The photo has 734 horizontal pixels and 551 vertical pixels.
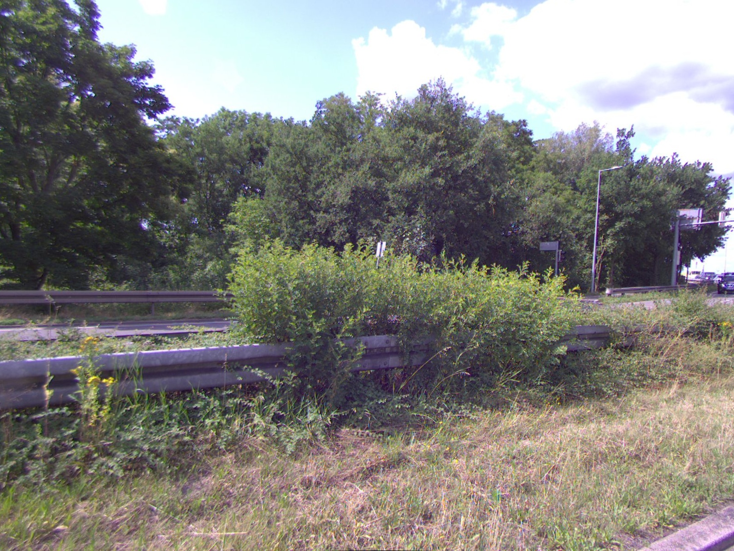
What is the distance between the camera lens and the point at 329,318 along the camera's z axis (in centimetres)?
390

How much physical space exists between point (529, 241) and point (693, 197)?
22374mm

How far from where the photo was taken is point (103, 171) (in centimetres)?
1343

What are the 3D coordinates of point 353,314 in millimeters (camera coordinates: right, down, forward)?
(-117, 322, 3858)

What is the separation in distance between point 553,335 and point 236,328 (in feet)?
10.4

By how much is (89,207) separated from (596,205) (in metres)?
31.8

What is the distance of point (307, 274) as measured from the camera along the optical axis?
3.85 m

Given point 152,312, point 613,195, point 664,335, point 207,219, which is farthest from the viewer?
point 207,219

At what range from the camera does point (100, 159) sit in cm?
1356

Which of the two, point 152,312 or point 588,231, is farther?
point 588,231

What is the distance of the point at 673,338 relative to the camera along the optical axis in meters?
6.15

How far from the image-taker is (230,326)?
12.2 feet

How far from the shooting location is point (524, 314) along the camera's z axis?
5014 millimetres

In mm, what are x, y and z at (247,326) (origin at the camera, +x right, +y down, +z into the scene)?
(-956, 395, 3648)

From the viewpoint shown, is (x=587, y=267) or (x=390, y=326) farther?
(x=587, y=267)

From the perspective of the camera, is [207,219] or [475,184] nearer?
[475,184]

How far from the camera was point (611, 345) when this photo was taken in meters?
5.94

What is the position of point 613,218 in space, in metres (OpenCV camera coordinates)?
(18.12, -4.02, 32.65)

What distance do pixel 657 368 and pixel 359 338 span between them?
399cm

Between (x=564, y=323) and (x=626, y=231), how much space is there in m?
36.4

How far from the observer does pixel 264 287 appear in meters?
3.49

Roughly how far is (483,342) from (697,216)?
146 ft

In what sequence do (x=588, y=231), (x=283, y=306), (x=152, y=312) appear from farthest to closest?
(x=588, y=231) > (x=152, y=312) > (x=283, y=306)
